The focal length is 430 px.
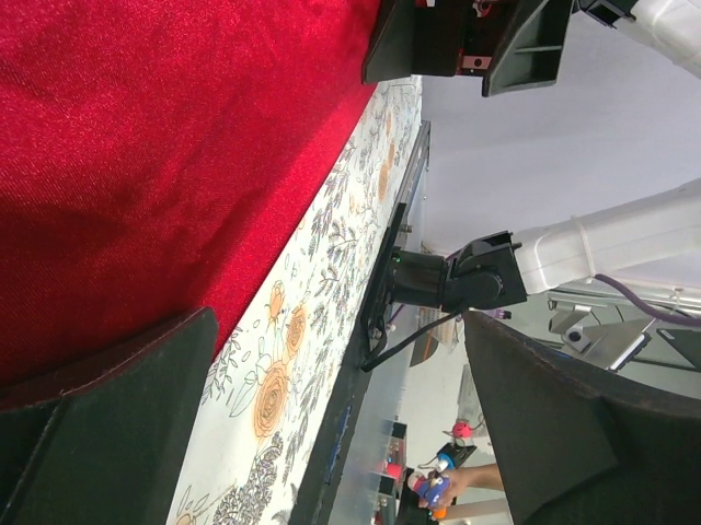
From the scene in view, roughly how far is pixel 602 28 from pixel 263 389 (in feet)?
1.907

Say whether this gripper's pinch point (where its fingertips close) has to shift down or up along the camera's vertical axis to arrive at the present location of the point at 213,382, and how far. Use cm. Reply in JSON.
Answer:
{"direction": "down", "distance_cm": 2.8}

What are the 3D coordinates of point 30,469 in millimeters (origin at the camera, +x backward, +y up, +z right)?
(-63, -30, -46)

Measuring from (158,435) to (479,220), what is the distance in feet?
2.460

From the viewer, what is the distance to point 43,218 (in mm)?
92

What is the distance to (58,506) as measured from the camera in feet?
0.234

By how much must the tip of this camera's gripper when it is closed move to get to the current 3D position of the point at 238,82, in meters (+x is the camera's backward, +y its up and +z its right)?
(-0.007, 0.085, -0.037)

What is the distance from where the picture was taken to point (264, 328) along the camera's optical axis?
209mm

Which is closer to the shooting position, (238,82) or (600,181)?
(238,82)

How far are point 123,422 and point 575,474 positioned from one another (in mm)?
90

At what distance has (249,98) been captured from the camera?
16.5cm

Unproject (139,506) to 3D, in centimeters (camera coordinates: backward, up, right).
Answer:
(-9.7, -5.5, -4.6)

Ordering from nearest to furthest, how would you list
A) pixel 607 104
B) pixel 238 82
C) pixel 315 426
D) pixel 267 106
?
pixel 238 82
pixel 267 106
pixel 315 426
pixel 607 104

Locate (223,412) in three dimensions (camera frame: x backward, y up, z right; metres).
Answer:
(-0.182, -0.062, -0.050)

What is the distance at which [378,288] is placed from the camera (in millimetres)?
451

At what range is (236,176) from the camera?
0.164 metres

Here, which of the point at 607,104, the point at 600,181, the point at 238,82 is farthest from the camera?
the point at 600,181

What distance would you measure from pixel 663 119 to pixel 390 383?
0.539 m

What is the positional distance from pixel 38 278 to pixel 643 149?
73.4 cm

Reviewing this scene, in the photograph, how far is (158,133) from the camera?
0.122 meters

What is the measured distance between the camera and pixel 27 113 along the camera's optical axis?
0.282ft

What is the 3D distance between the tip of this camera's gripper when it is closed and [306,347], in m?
0.129

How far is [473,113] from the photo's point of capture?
2.091ft

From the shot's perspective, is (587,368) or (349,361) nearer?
(587,368)

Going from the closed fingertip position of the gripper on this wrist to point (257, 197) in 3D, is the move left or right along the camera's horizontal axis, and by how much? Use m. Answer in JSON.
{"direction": "left", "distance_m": 0.034}

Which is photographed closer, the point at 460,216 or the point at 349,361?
the point at 349,361

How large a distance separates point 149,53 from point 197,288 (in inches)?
2.92
